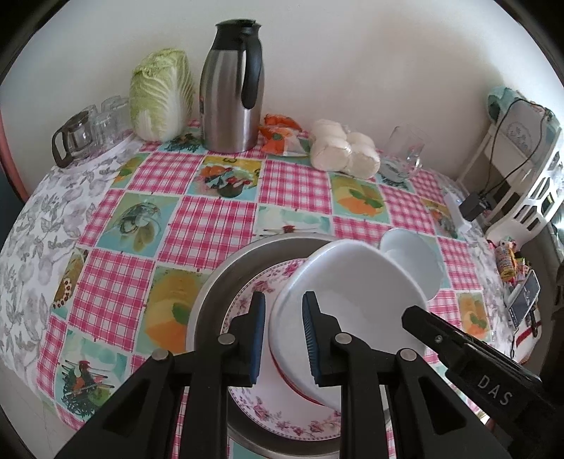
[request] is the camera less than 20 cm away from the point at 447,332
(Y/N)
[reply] Y
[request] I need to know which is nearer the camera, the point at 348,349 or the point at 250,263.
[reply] The point at 348,349
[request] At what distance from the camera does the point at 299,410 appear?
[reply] 15.6 cm
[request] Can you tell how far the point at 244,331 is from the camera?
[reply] 8.7 cm
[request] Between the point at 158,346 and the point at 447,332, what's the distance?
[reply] 27.1 cm
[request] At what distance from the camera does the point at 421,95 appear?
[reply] 40.8 cm
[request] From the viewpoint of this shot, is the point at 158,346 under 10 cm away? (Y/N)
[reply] N
